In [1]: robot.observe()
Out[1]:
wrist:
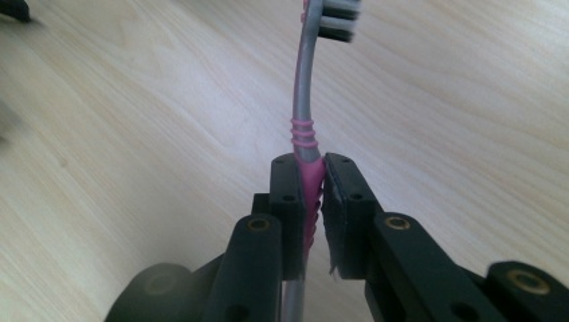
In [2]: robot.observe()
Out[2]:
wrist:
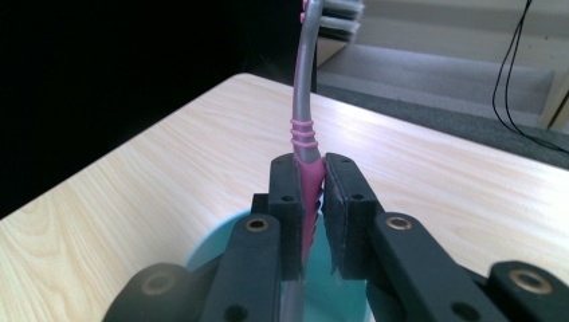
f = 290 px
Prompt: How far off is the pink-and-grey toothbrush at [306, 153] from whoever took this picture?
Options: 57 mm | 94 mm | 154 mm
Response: 94 mm

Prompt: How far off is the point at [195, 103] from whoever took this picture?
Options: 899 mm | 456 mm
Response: 456 mm

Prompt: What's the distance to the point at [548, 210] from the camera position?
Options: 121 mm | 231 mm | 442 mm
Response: 231 mm

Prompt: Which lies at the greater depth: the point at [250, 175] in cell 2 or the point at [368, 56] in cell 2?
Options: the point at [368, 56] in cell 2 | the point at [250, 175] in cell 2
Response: the point at [368, 56] in cell 2

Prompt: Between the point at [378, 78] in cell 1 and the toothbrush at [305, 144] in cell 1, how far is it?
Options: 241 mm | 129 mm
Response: 129 mm

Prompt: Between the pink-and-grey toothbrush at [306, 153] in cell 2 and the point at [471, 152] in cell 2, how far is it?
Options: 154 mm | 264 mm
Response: 264 mm

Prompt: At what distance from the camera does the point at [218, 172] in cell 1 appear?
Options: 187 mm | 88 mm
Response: 187 mm

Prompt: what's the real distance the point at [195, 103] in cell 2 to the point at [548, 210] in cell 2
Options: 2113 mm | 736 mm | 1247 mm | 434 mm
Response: 434 mm

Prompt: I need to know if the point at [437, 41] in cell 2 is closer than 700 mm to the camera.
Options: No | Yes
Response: No

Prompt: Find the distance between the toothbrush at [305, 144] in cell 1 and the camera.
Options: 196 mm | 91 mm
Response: 91 mm

